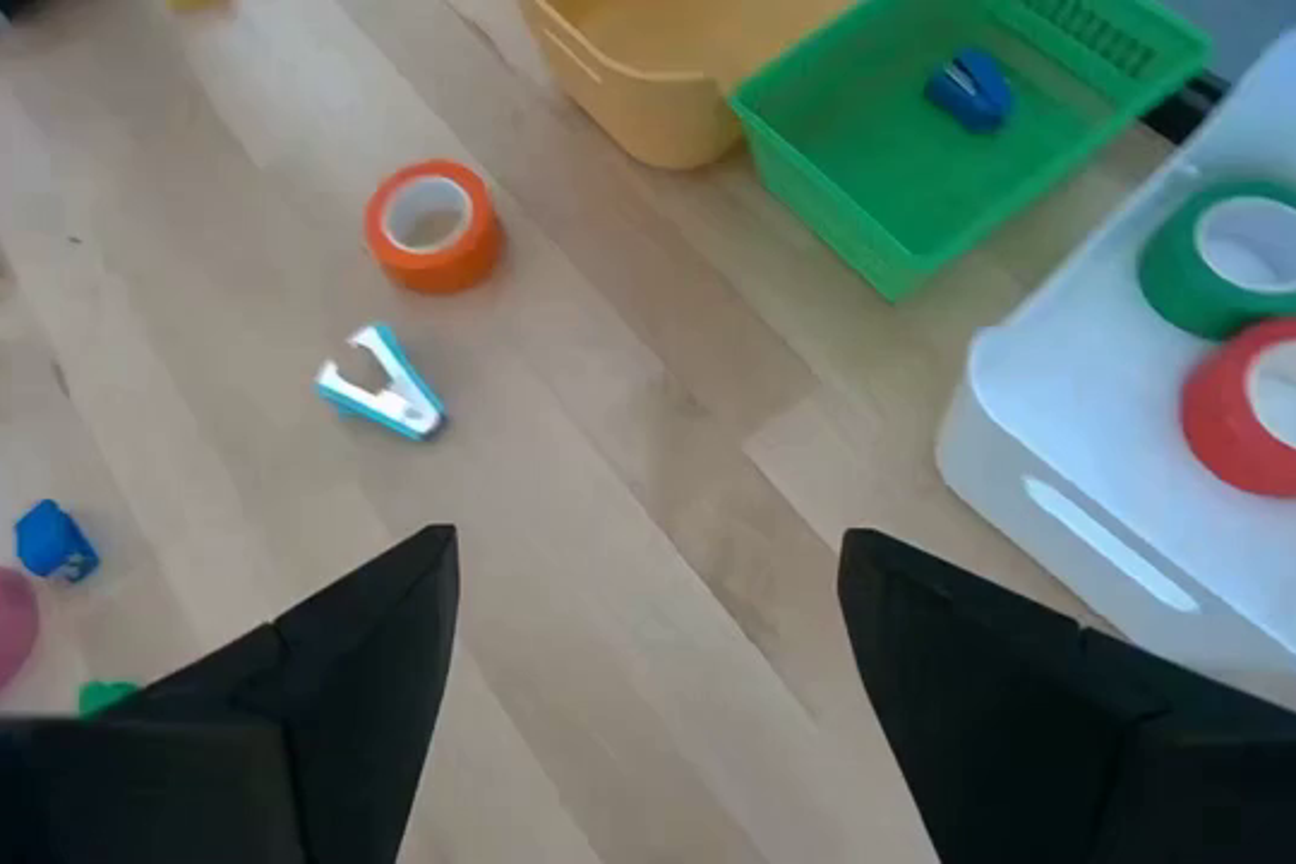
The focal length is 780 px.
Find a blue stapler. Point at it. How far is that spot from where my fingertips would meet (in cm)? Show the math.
Where the fingertips would meet: pixel (659, 562), depth ~ 10.9 cm
Blue stapler: pixel (973, 90), depth ~ 34.6 cm
Forward = object depth - fingertip depth = 34.6 - 10.9 = 23.7 cm
Right of the fingertips ~ 16.4 cm
Down from the fingertips ~ -17.0 cm
Total distance = sqrt(forward**2 + right**2 + down**2) = sqrt(23.7**2 + 16.4**2 + (-17.0)**2) = 33.5 cm
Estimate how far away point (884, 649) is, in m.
0.093
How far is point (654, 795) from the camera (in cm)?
28.7
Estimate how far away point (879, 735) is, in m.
0.282
